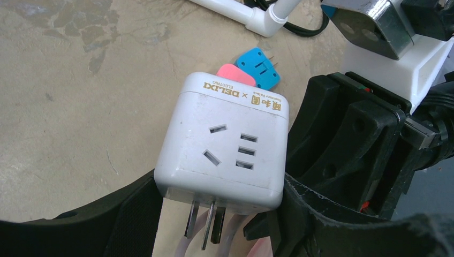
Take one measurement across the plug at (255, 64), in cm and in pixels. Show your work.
Actual size ≈ 6.6 cm
Edge pixels: (244, 53), (275, 84)
Size in pixels = √((275 − 244)² + (84 − 53)²) = 44 px
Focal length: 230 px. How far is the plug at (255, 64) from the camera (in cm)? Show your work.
Distance from the camera = focal length × actual size ÷ size in pixels = 230 × 6.6 ÷ 44 = 34.5 cm
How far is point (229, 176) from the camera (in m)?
0.094
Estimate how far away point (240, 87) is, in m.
0.113
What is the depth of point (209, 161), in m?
0.094
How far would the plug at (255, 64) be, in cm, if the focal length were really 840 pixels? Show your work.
Distance from the camera = focal length × actual size ÷ size in pixels = 840 × 6.6 ÷ 44 = 126.0 cm
